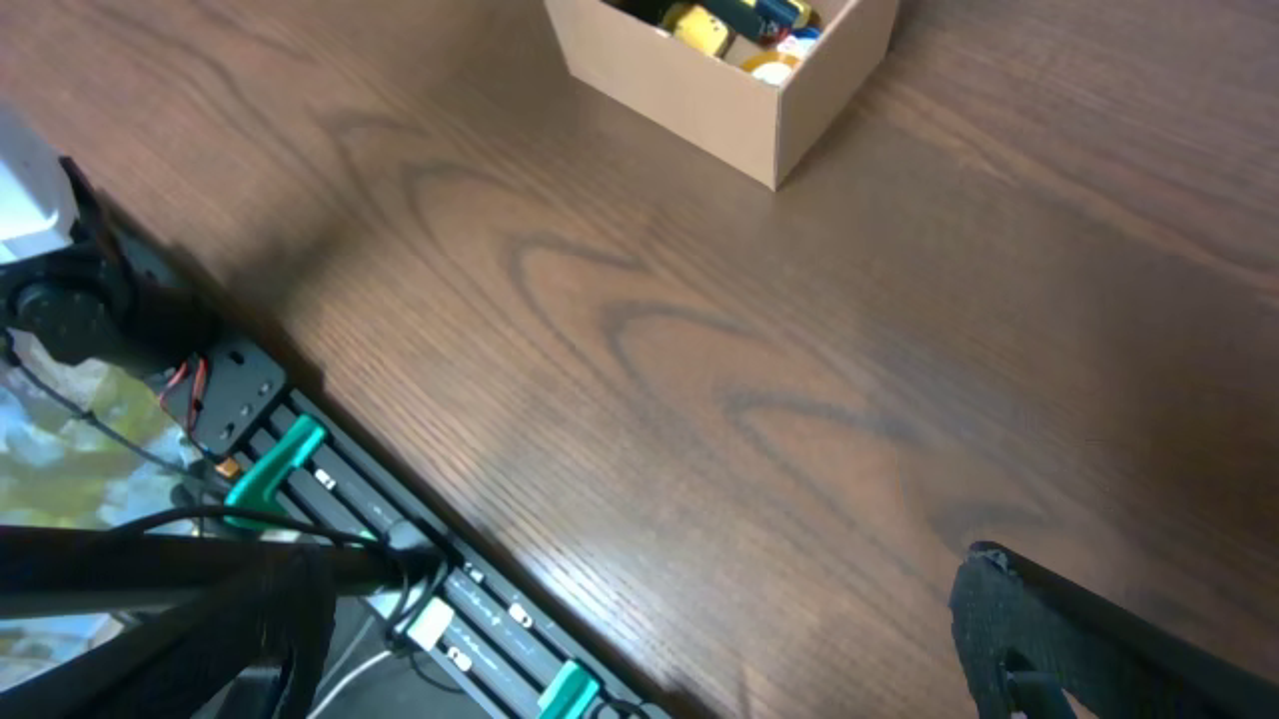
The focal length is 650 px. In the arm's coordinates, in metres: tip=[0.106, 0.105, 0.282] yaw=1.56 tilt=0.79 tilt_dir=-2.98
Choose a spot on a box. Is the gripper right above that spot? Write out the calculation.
Box: at (752, 120)
Where the gripper would land: (723, 593)
Gap right in the image ~ 0.029 m
Gap up in the image ~ 0.268 m
Image right, in the arm's axes = (cos(yaw), sin(yaw)) = (cos(1.56), sin(1.56)) = (0.011, 1.000)
Image up, in the arm's axes = (-sin(yaw), cos(yaw)) = (-1.000, 0.011)
Move = gap right * image right + gap up * image up = 0.029 * (0.011, 1.000) + 0.268 * (-1.000, 0.011) = (-0.268, 0.032) m
New position = tip + move = (0.106, 0.105) + (-0.268, 0.032) = (-0.162, 0.137) m
Distance to move = sqrt((-0.268)**2 + 0.032**2) = 0.270 m
Lined up (within 0.02 m)? 0.270 >= 0.02, so no
